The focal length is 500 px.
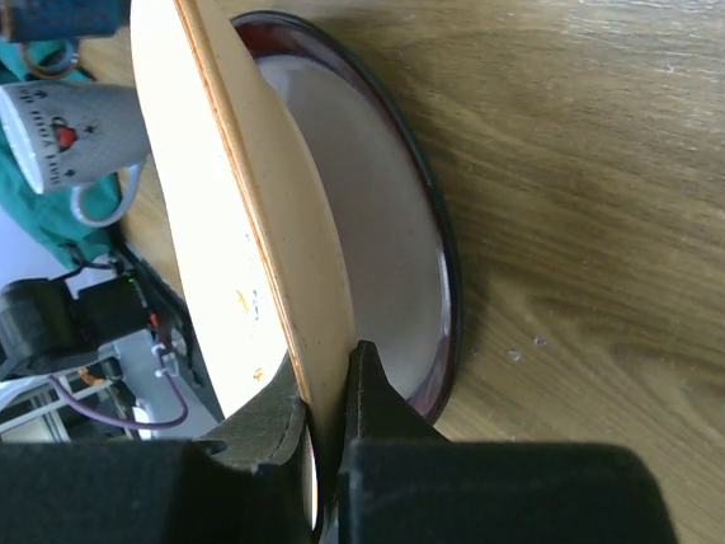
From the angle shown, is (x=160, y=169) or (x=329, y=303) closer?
(x=329, y=303)

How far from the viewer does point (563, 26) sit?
132 millimetres

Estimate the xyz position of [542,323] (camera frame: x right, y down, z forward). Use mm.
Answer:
(61, 17, 168)

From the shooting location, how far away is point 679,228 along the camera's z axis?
0.416 feet

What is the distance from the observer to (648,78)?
0.399ft

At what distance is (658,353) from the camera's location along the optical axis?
141mm

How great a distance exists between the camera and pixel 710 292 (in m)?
0.126

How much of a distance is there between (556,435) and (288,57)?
18.1 cm

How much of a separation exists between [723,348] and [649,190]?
4.5cm

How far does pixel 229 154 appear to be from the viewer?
0.093 m

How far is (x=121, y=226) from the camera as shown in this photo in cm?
54.8

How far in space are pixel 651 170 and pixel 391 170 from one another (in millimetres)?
87

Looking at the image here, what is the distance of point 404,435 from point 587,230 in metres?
0.097

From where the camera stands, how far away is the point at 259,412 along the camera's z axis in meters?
0.090

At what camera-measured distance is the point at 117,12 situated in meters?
0.303

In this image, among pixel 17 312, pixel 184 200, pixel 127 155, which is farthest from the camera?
pixel 17 312

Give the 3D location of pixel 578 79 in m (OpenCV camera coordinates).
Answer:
(0.058, -0.051, 0.134)

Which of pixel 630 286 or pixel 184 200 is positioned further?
pixel 184 200

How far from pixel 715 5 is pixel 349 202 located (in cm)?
13.3

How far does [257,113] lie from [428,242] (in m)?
0.093

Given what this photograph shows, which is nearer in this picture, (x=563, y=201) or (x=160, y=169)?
(x=563, y=201)

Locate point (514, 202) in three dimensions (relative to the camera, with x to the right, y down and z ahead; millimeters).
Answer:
(49, -22, 161)

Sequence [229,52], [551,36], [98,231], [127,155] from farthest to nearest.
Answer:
[98,231] > [127,155] > [551,36] > [229,52]
